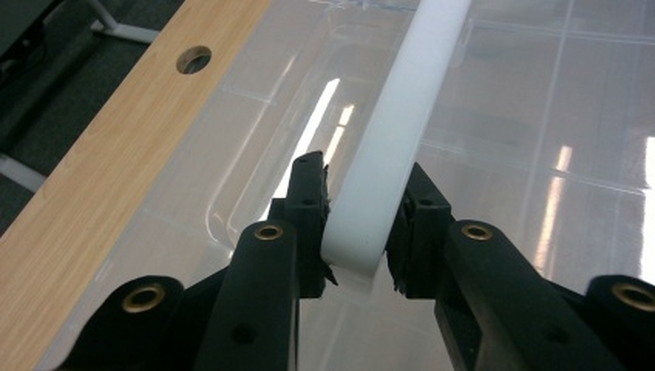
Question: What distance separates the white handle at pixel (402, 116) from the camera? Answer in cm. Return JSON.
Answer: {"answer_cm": 9.4}

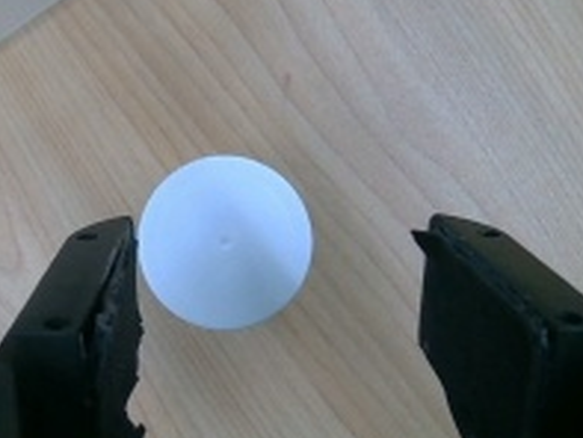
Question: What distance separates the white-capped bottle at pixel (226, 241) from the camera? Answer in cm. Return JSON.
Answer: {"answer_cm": 14.7}

